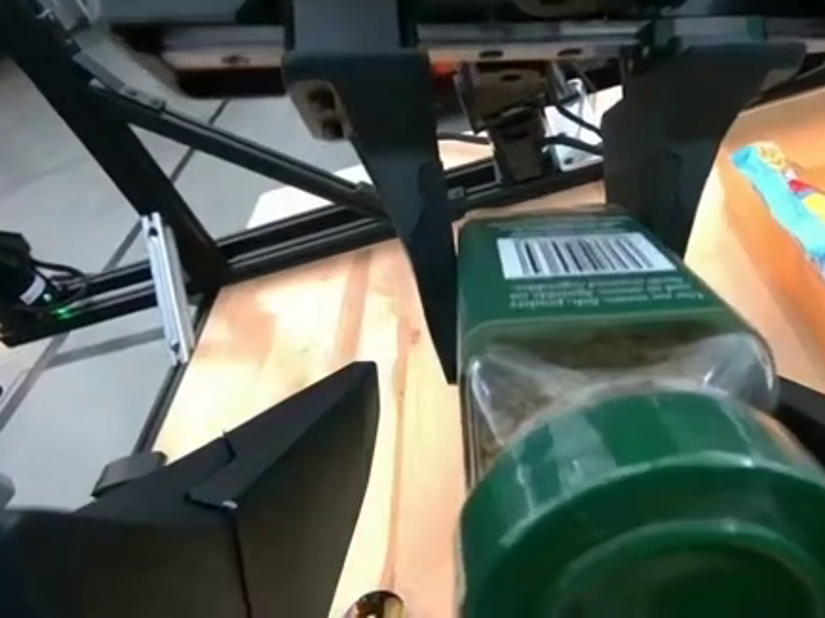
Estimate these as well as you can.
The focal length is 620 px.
### Is the green lid at <656, 510> left or right of the gripper, and by how much? Use cm.
0.5 to the right

### Say the depth of the green lid at <656, 510>. Use cm.
5.3

